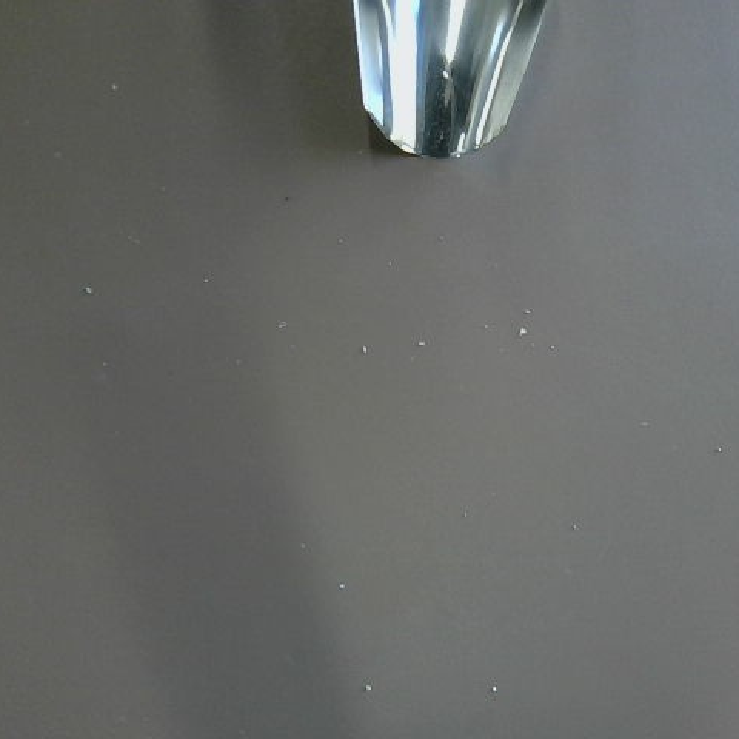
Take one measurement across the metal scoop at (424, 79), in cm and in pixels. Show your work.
Physical span: about 7.6 cm
Opposite edges: (361, 79), (522, 79)
Span in pixels = 522 - 361 = 161 px
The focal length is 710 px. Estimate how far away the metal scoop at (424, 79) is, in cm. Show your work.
Depth = focal length * physical span / span in pixels = 710 * 7.6 / 161 = 33.5 cm
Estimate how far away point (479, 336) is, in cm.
36.1
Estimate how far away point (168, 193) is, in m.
0.348
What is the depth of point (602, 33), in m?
0.355
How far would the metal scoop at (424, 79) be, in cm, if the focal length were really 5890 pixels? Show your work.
Depth = focal length * physical span / span in pixels = 5890 * 7.6 / 161 = 278.0 cm
